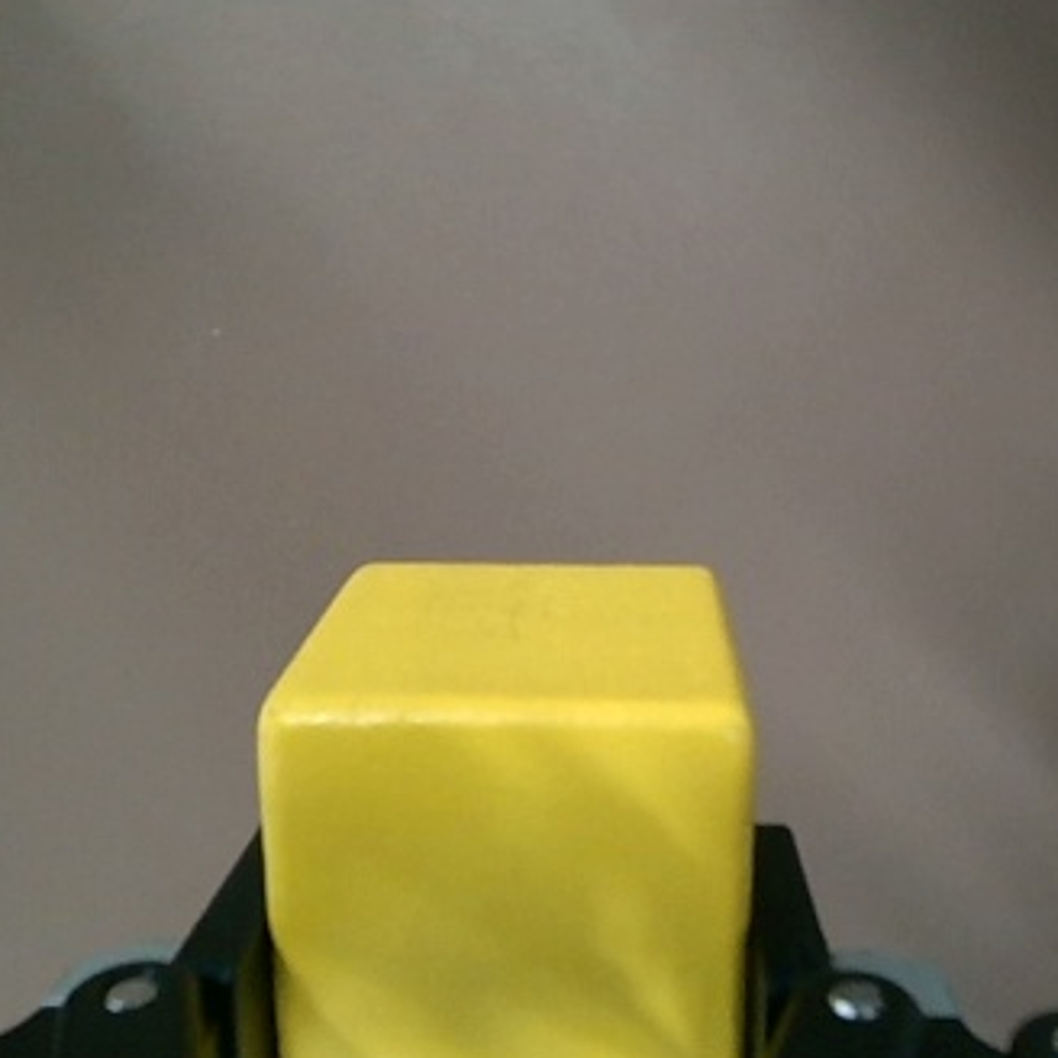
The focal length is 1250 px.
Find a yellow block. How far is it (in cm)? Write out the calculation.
Position in the image: (504, 753)
Opposite edges: (266, 849), (749, 849)
Size in pixels = 749 - 266 = 483 px
True size: about 4.8 cm
Distance from the camera = focal length * true size / size in pixels = 1250 * 4.8 / 483 = 12.4 cm
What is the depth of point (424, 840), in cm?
12.3
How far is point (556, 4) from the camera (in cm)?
53.4
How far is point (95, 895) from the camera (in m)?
0.573
